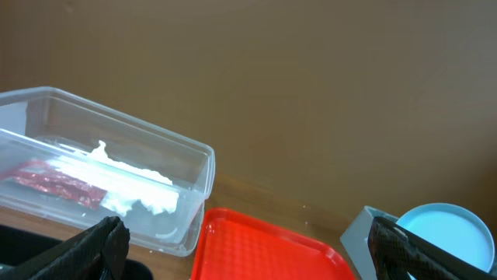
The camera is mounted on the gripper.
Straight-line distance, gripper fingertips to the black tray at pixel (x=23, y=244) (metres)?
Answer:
My estimate: 0.292 m.
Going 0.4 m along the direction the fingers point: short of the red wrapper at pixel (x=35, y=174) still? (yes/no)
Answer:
No.
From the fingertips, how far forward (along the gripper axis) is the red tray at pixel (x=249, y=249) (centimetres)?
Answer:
That'd be 23.6 cm.
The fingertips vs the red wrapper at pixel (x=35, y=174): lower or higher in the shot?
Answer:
The fingertips are lower in the shot.
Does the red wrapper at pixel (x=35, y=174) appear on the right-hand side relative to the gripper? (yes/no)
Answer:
No.
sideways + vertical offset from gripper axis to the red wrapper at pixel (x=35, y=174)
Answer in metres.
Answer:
Move 0.296 m to the left and 0.123 m down.
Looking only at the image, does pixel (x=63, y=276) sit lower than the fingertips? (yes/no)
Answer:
Yes.
